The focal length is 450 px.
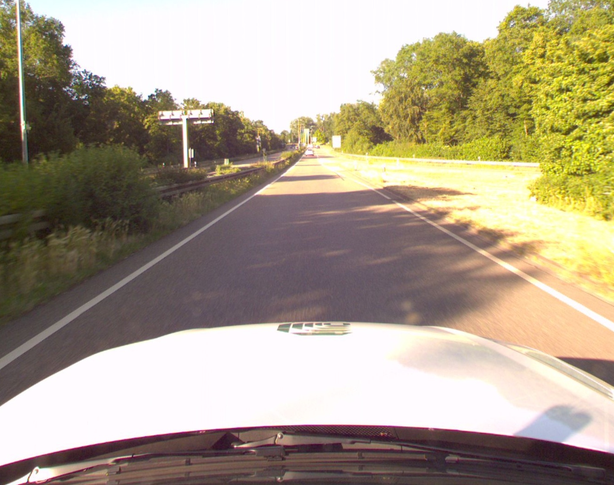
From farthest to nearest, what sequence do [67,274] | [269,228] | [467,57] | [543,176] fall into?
[467,57], [543,176], [269,228], [67,274]

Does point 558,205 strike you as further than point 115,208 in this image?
Yes

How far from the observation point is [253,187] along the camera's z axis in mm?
21593

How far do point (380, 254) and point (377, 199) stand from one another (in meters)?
8.34

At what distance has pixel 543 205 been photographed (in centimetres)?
1401

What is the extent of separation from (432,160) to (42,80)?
4982 centimetres

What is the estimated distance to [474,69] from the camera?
230 ft

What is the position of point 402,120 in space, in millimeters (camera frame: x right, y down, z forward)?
(16056, -20062, 72036)

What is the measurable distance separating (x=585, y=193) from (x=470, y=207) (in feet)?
10.9

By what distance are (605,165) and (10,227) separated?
13.8m

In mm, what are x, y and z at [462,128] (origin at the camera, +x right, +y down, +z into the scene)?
(25047, -18062, 69715)

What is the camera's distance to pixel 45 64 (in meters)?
52.9

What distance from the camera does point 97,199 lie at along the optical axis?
7849mm

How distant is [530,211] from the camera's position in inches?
447

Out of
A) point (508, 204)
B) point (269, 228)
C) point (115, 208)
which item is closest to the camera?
point (115, 208)

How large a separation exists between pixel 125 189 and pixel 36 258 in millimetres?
3106

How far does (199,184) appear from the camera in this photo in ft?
50.9

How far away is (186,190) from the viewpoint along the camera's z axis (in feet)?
45.3

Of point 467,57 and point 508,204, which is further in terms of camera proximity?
point 467,57

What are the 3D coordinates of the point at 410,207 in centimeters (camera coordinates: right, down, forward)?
(298, -104, 1291)

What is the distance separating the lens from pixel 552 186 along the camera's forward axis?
1449 cm

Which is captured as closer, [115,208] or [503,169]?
[115,208]

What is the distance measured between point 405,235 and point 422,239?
47 centimetres
